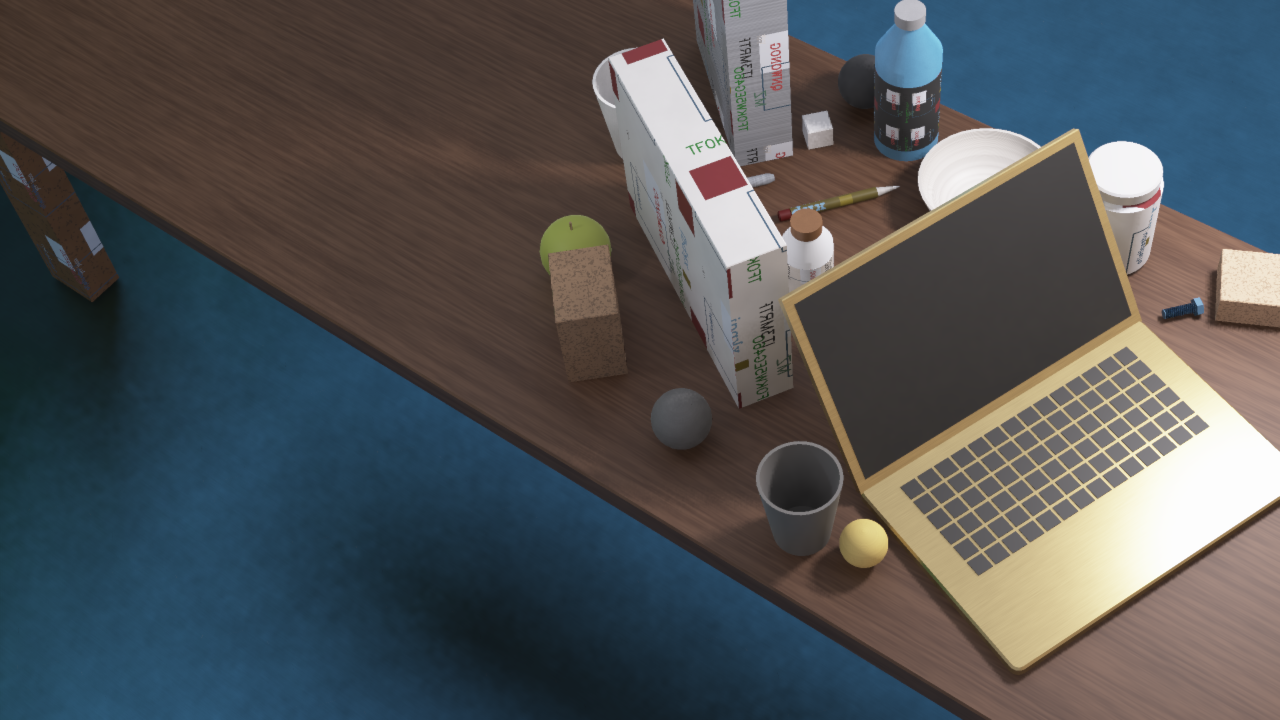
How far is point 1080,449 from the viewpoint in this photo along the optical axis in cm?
166.8

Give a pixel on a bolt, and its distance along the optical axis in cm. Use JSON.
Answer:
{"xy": [1185, 309], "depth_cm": 174.9}

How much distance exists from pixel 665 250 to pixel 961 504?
1.267ft

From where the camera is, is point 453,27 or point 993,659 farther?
point 453,27

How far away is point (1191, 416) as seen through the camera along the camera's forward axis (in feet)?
5.506

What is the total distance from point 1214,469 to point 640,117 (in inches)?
23.71

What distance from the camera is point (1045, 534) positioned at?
63.84 inches

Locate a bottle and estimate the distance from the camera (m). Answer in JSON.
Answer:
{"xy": [907, 85], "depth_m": 1.815}

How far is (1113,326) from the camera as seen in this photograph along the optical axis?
1734 millimetres

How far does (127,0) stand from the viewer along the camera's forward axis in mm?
2160

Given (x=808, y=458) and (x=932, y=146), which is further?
(x=932, y=146)

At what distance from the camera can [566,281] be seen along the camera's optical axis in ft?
5.672

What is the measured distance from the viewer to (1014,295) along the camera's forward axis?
1.683m

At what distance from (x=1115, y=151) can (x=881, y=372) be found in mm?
319

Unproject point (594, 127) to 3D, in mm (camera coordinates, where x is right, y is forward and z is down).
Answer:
(-48, 1973, -248)

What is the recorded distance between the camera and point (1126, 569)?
159.4 cm

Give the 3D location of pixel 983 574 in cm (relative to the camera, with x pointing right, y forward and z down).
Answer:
(29.8, 160.4, 18.6)

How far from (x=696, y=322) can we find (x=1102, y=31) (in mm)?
1477

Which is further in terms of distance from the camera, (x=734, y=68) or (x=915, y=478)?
(x=734, y=68)
